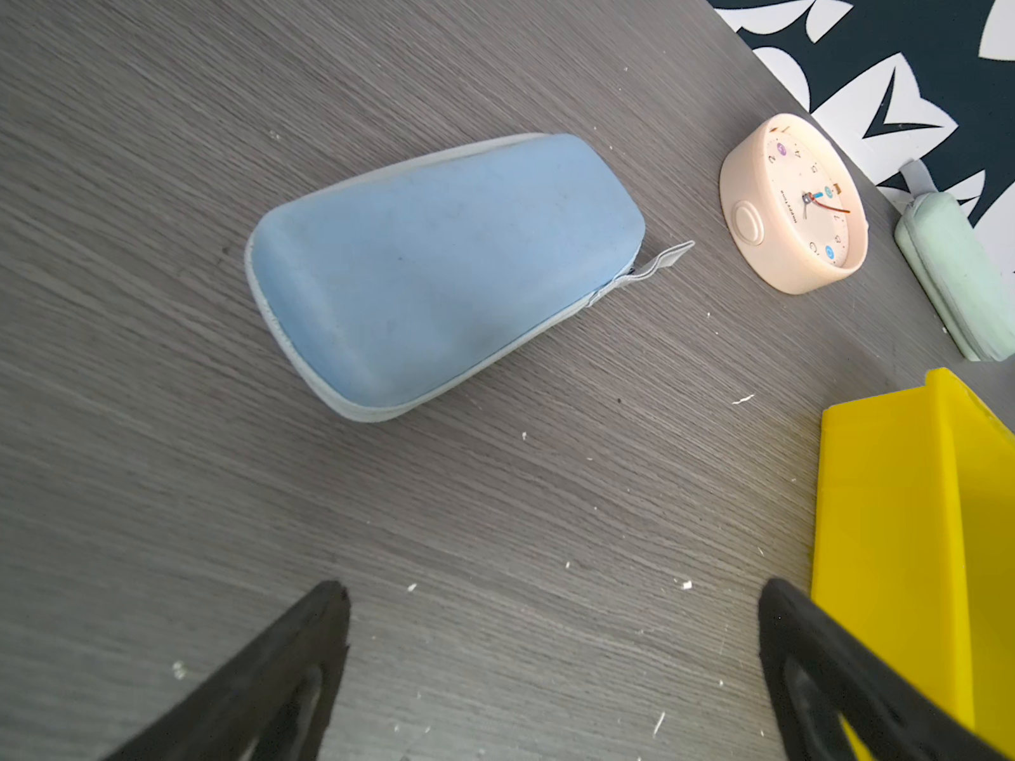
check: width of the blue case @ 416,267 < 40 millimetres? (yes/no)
No.
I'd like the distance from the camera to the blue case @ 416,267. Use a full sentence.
The z-distance from the camera to the blue case @ 416,267 is 14.9 centimetres.
